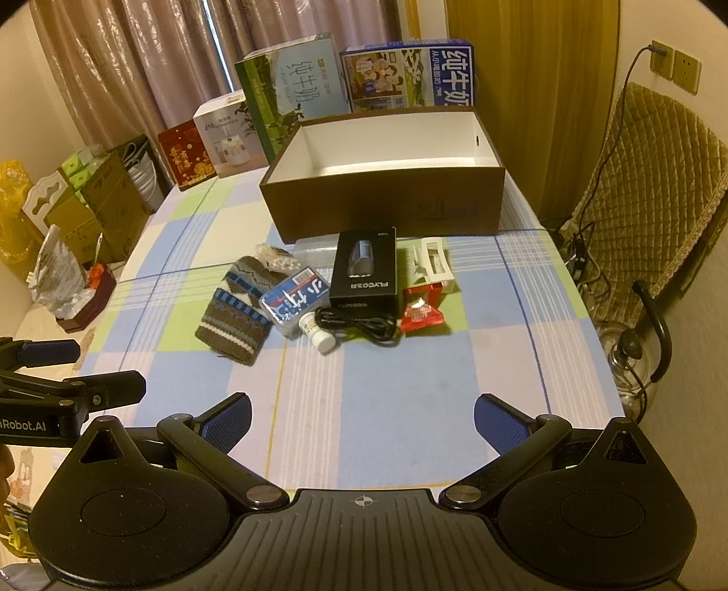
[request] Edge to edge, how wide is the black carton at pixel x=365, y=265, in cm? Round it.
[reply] about 8 centimetres
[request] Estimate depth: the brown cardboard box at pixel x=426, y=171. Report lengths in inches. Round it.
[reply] about 16 inches
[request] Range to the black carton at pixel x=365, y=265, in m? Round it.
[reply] about 0.42 metres
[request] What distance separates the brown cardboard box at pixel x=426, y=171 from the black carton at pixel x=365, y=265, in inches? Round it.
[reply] about 6 inches
